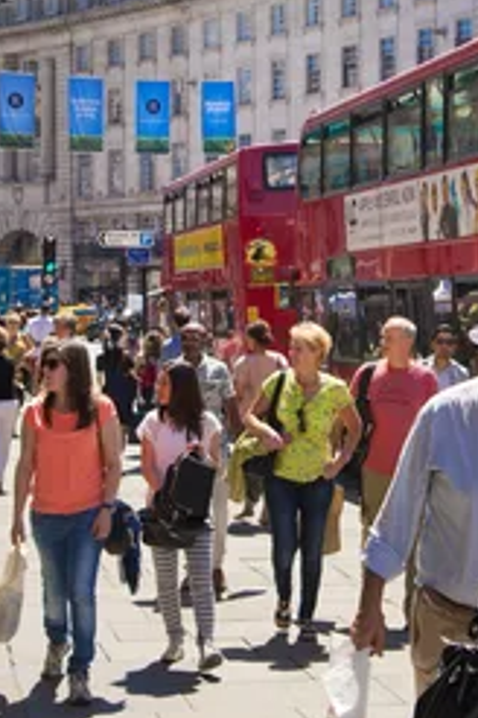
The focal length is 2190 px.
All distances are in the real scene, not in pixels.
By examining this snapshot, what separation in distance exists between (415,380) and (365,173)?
39.8 ft

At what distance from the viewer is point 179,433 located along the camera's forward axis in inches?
456

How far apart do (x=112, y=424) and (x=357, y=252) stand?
14512 millimetres

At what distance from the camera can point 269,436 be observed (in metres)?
11.7

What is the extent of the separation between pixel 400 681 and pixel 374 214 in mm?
13265

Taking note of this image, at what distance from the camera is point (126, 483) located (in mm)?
24517

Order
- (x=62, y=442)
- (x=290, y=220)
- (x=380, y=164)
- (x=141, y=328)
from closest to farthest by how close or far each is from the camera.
(x=62, y=442) → (x=380, y=164) → (x=290, y=220) → (x=141, y=328)

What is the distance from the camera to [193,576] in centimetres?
1129

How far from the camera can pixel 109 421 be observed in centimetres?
1049

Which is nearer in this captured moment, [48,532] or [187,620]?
[48,532]

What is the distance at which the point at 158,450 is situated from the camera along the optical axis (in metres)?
11.6

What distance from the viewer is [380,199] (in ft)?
76.8

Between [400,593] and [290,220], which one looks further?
[290,220]

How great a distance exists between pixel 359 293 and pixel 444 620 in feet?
60.6

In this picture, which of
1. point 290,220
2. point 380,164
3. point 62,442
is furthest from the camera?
point 290,220

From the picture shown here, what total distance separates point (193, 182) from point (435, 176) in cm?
1972

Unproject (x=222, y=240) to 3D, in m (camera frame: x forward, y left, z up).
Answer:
(36.58, 0.27, 1.96)

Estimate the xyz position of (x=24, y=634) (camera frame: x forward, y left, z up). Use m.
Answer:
(12.45, 1.18, -1.52)

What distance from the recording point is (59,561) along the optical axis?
34.7ft

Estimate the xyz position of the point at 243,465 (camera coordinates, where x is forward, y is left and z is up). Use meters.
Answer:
(12.12, -0.03, -0.58)

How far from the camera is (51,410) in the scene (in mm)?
10420

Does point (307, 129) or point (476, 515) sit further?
point (307, 129)

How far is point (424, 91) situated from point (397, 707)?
12.0m
